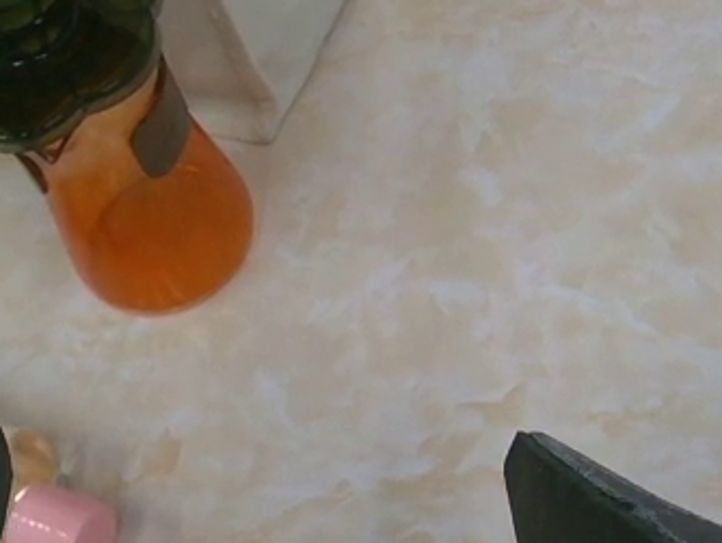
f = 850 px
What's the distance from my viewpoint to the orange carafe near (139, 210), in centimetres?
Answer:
Around 33.6 cm.
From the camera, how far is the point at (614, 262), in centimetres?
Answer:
That's 36.9 cm.
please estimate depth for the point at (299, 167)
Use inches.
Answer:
It's 16.4 in away.
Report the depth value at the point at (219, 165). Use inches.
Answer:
Looks like 14.7 in.
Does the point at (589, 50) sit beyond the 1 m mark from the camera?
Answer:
No
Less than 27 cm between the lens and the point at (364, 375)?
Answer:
No
